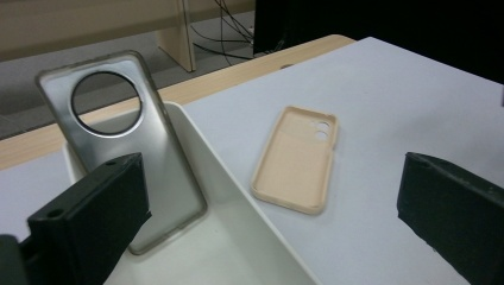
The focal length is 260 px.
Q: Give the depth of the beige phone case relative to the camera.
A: 12.2 inches.
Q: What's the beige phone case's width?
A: 3.3 inches.
